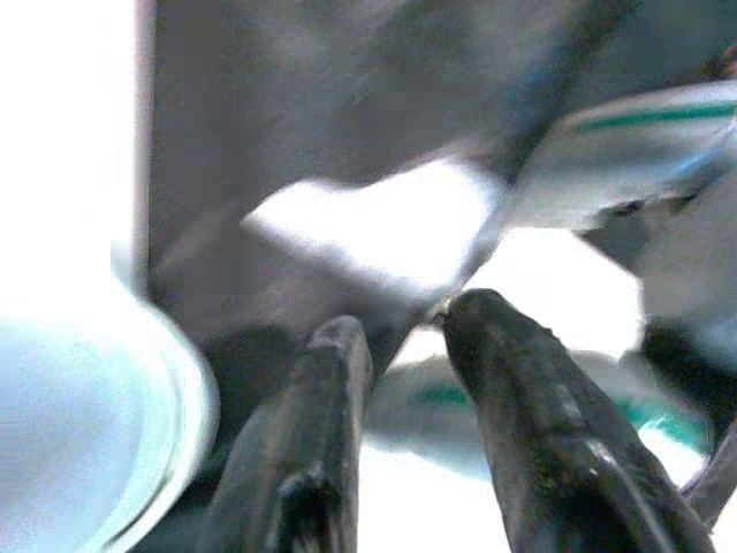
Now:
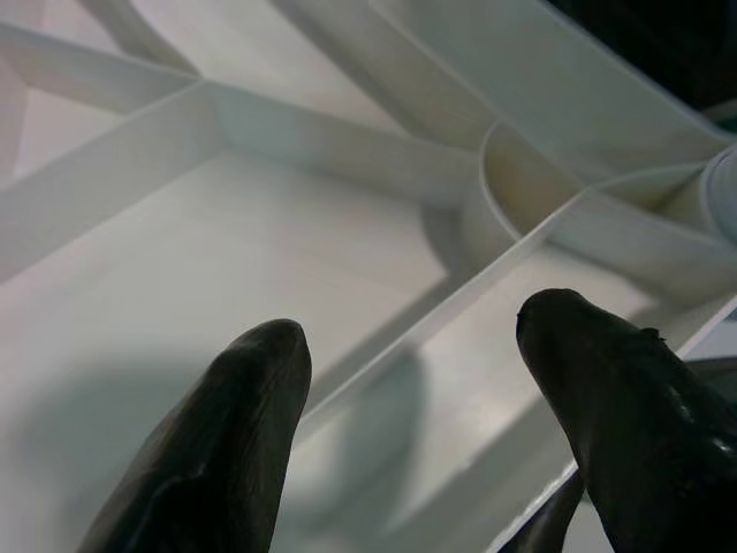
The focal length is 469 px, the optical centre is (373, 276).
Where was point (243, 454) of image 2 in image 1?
on the gripper
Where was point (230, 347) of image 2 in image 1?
on the gripper
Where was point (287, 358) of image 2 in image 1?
on the gripper
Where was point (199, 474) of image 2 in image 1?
on the gripper
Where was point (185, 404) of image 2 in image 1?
on the gripper
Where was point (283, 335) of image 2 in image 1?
on the gripper
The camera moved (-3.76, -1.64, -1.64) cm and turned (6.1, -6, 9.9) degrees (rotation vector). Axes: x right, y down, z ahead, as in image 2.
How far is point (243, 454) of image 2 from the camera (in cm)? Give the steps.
In image 1: it moves with the camera, so can't triangulate
Depth ~ 6.3 cm
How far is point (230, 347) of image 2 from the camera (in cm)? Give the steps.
In image 1: it moves with the camera, so can't triangulate
Depth ~ 8.4 cm
